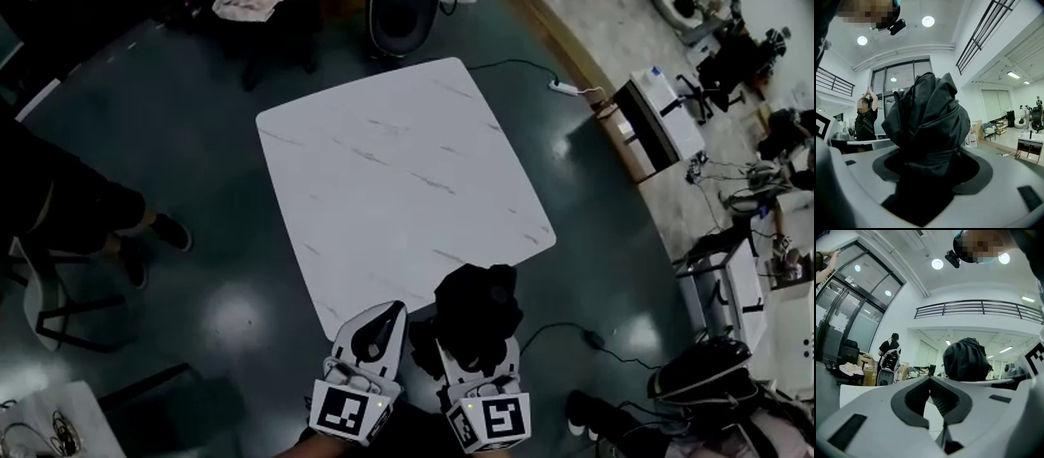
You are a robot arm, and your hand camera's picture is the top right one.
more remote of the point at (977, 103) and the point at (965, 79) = the point at (977, 103)
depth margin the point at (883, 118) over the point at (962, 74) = 59 cm
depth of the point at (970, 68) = 186 cm
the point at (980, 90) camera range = 285 cm
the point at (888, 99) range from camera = 302 cm
